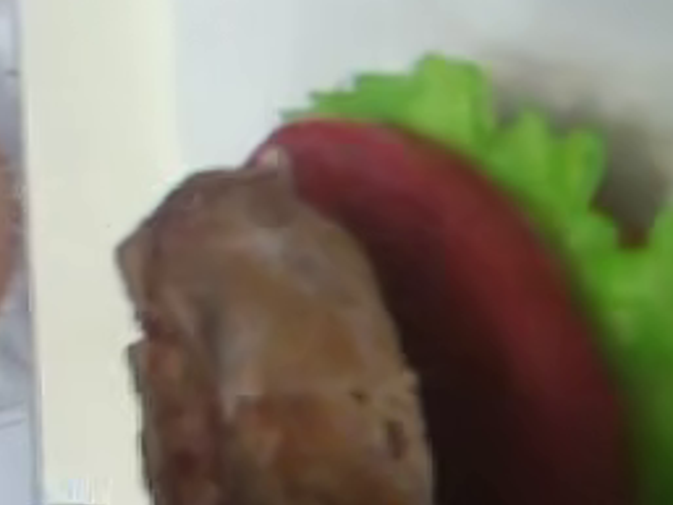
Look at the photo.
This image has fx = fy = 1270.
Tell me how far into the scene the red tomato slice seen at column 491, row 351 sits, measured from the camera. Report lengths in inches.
5.0 inches or so.

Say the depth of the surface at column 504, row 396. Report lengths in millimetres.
About 127 millimetres.

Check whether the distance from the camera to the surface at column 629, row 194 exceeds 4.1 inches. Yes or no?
yes

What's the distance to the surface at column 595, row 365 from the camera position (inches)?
It's roughly 4.9 inches from the lens.

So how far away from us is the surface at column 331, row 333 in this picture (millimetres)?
I'd say 110 millimetres.

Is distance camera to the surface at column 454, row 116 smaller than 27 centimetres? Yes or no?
yes

